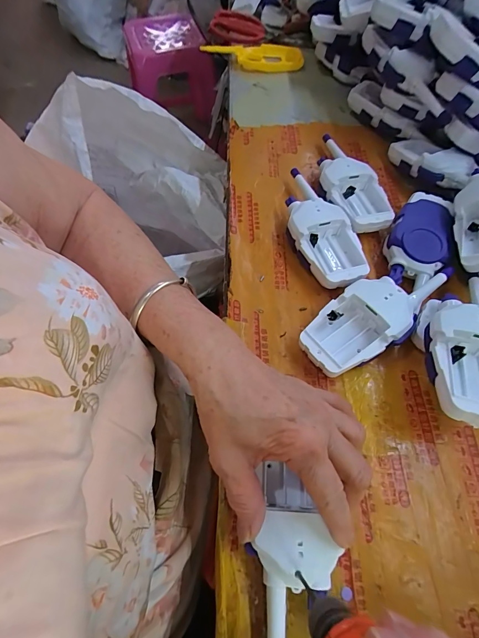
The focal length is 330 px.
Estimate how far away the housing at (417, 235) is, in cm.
35.9
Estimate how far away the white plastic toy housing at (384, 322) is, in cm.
31.9
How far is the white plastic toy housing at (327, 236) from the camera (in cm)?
37.2
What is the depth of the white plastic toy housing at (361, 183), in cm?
41.0
